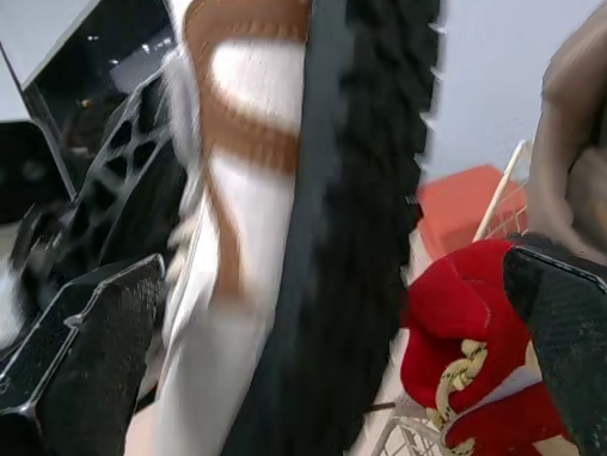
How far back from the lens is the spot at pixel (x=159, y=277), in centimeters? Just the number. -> 9.3
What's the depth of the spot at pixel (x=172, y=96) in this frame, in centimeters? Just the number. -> 10.3
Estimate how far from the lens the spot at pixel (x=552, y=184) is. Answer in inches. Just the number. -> 7.0
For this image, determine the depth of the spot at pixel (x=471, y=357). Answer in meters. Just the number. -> 0.175
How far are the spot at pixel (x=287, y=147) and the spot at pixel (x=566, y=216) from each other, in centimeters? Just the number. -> 13.5
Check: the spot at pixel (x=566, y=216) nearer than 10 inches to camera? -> yes
